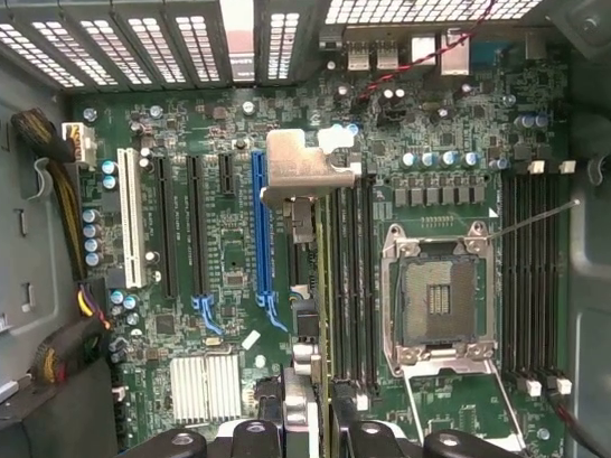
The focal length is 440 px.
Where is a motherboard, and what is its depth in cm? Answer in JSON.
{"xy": [223, 280], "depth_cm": 28.8}
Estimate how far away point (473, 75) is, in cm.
28.4
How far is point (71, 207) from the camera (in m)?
0.27
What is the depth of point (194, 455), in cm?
9.5
